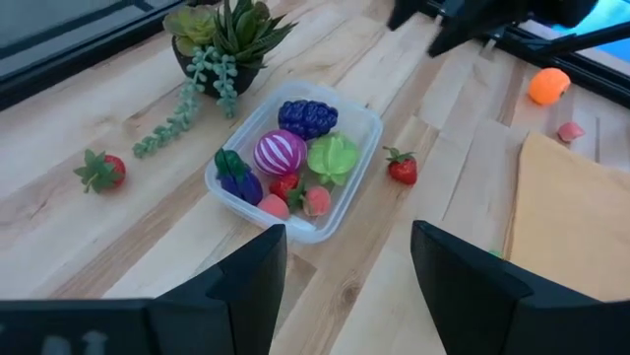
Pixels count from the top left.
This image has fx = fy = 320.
A card covers exactly one half of the image, right or left. Which half must it be if the leafy green plant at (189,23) is hidden?
A. right B. left
B. left
To drag the leafy green plant away from the red strawberry at (285,183), should I pull it rightward in the picture?
A. yes B. no
B. no
Trimming one side off the image so that the beaded green sprig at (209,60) stays in, which side goes, the left or right?
A. right B. left
A. right
Where would the beaded green sprig land, bottom or top, once the image is given a quarter-turn counterclockwise?
A. top B. bottom
B. bottom
A scan reads the image's pixels row by row starting from the bottom. Which does it reach first, the red strawberry at (285,183) or the beaded green sprig?
A. the beaded green sprig B. the red strawberry
B. the red strawberry
